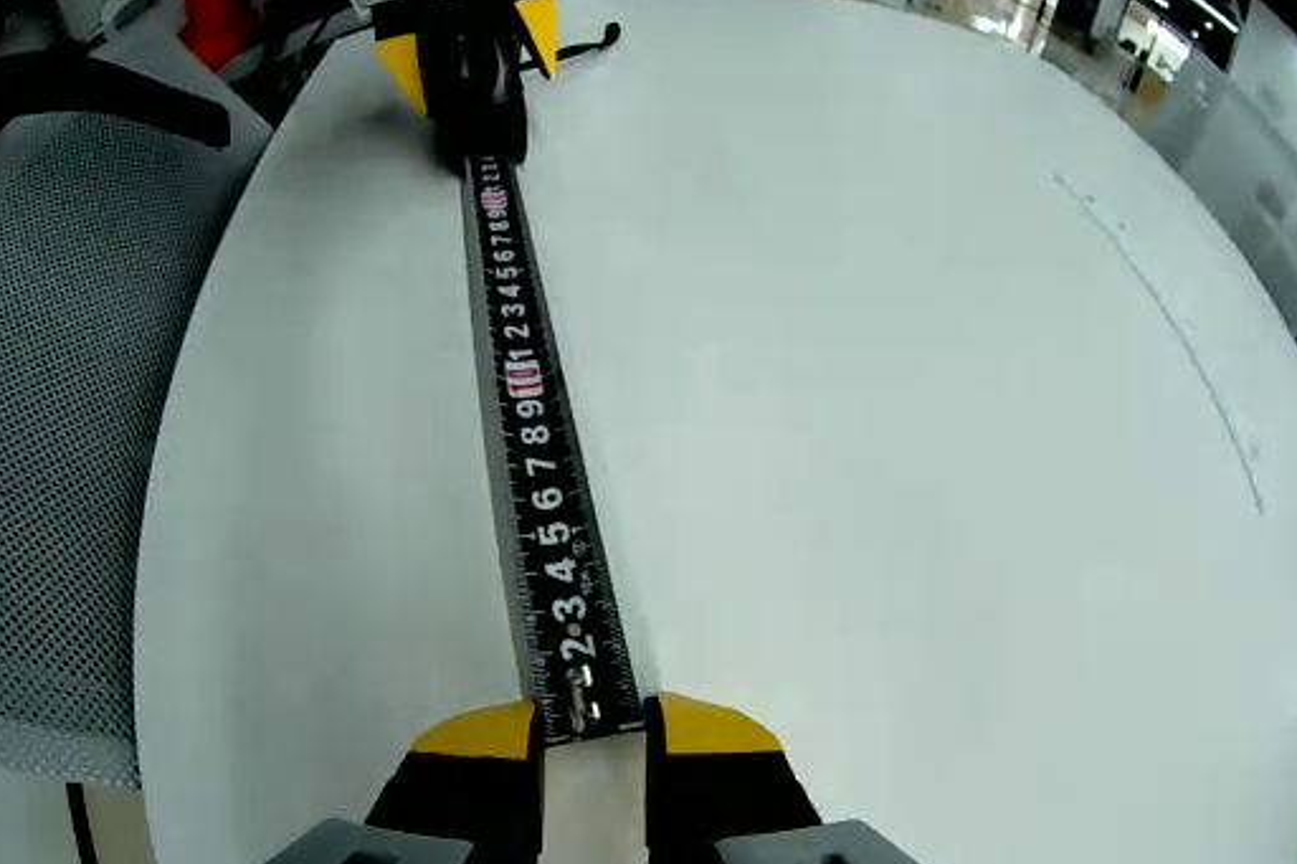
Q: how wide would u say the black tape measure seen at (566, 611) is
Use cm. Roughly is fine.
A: 3 cm
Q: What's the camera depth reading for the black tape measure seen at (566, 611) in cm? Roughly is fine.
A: 13 cm
